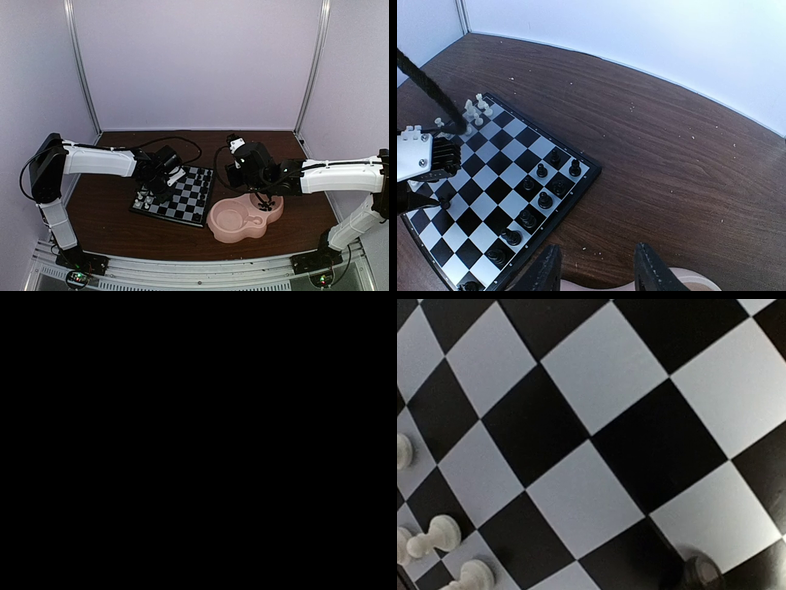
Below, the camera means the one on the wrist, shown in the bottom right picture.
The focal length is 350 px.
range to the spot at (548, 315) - 11.4 cm
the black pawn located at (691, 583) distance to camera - 10.1 cm
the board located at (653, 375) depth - 10.4 cm
